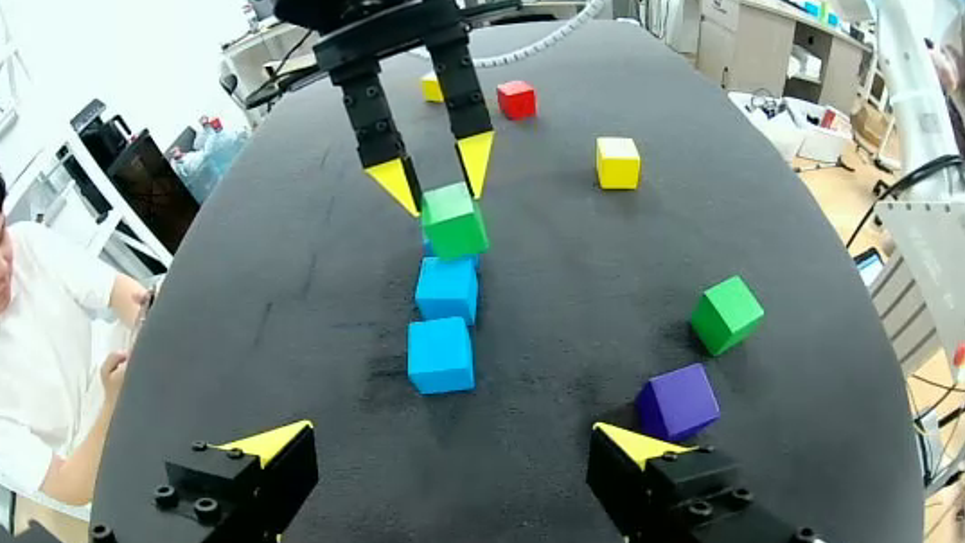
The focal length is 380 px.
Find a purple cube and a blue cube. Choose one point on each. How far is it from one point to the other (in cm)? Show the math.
Purple cube: at (674, 403), depth ~ 14.6 cm
Blue cube: at (439, 344), depth ~ 19.1 cm
Gap across the image ~ 11.1 cm
Depth gap = 19.1 - 14.6 = 4.5 cm
Straight-line distance = sqrt(gap across the image**2 + depth gap**2) = sqrt(11.1**2 + 4.5**2) = 12.0 cm
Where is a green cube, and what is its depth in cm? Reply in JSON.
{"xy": [726, 313], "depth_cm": 16.3}
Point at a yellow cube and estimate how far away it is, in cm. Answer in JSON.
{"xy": [619, 160], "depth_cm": 25.2}
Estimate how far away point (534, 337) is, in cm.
21.6
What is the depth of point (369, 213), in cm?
31.4
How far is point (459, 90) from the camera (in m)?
0.173
